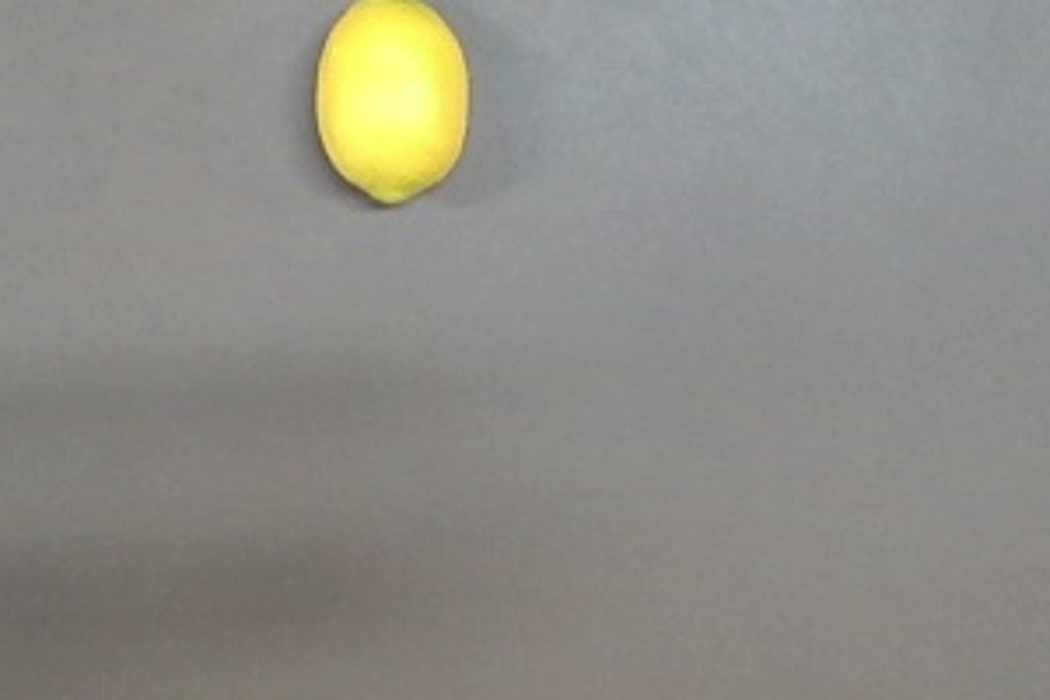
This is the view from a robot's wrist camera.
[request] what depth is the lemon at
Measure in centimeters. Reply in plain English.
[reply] Around 54.0 centimeters.
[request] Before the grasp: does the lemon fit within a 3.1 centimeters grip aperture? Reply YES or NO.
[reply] NO
